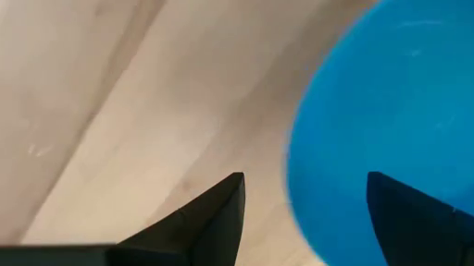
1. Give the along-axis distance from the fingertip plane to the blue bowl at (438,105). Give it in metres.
0.028 metres.
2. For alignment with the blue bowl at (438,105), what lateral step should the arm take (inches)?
Right 2.2 inches.
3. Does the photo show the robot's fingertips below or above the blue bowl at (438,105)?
Below.
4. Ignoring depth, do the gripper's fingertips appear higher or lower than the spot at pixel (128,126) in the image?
Lower.
